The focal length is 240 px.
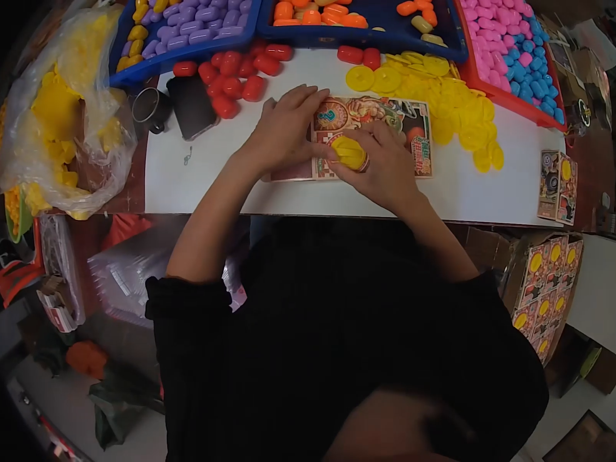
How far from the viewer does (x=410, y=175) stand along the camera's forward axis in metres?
0.271

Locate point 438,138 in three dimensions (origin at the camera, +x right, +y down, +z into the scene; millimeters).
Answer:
(237, -172, 365)

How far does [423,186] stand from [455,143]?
0.114 meters

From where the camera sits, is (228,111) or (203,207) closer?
(203,207)

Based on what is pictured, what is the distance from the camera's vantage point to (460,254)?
288mm

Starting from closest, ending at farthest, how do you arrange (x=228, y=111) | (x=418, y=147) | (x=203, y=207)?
(x=203, y=207), (x=418, y=147), (x=228, y=111)

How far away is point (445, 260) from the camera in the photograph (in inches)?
11.03

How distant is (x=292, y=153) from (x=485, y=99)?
1.316 ft

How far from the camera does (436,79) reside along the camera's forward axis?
1.054ft

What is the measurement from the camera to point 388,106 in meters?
0.299

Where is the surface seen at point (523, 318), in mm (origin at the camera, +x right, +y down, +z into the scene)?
(597, 253, 422)

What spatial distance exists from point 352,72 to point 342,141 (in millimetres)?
160

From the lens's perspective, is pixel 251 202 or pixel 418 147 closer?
pixel 418 147

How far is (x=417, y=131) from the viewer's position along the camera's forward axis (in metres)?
0.312

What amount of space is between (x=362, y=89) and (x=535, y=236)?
21.90 inches

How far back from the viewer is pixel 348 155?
0.308m

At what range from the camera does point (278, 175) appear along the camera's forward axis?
1.082ft

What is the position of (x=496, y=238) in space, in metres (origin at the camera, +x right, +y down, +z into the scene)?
(0.496, 0.020, 0.481)

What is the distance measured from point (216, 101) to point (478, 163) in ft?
1.645

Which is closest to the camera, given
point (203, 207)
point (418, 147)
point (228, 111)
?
point (203, 207)

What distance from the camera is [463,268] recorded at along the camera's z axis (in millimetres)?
283

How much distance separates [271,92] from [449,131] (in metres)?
0.333
